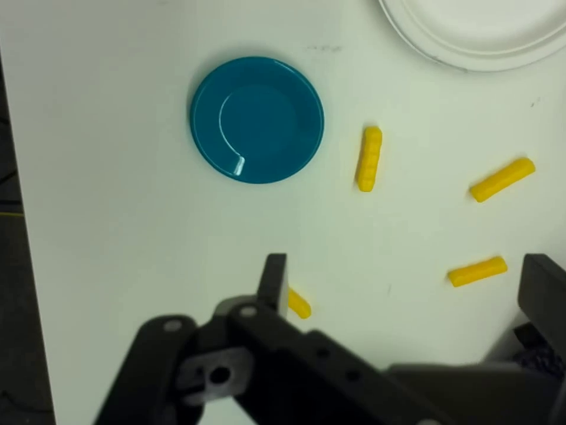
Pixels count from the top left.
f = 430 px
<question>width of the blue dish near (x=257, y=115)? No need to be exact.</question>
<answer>4 in</answer>
